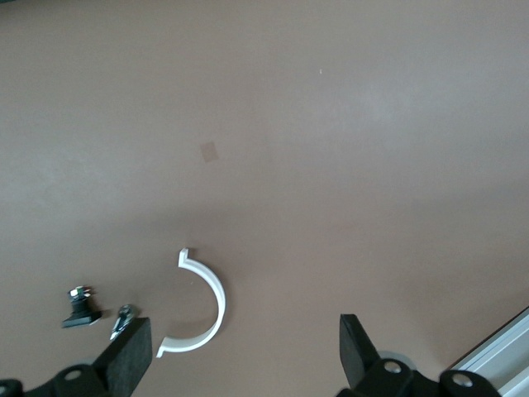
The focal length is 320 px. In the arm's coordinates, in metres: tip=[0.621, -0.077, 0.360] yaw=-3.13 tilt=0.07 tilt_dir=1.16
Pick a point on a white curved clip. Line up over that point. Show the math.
White curved clip: at (221, 306)
Going straight down, the gripper lands at: (267, 205)
Gap right in the image ≈ -0.081 m
Gap up in the image ≈ -0.165 m
Image right, in the arm's axes = (cos(yaw), sin(yaw)) = (cos(-3.13), sin(-3.13)) = (-1.000, -0.012)
Image up, in the arm's axes = (-sin(yaw), cos(yaw)) = (0.012, -1.000)
Move = gap right × image right + gap up × image up = -0.081 × (-1.000, -0.012) + (-0.165) × (0.012, -1.000) = (0.079, 0.166) m
New position = tip + move = (0.621, -0.077) + (0.079, 0.166) = (0.700, 0.089) m
Length of the move = √(0.079² + 0.166²) = 0.184 m
Already lined up (within 0.02 m)? 0.184 ≥ 0.02, so no
